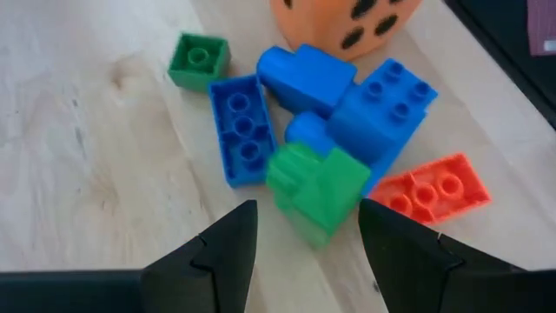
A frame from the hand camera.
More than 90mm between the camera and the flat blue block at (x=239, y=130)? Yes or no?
Yes
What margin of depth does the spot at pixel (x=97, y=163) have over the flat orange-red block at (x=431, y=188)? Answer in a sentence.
It's 30mm farther away.
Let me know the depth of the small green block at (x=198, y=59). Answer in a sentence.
I'd estimate 186mm.
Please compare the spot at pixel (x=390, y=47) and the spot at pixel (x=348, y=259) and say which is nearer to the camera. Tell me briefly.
the spot at pixel (x=348, y=259)
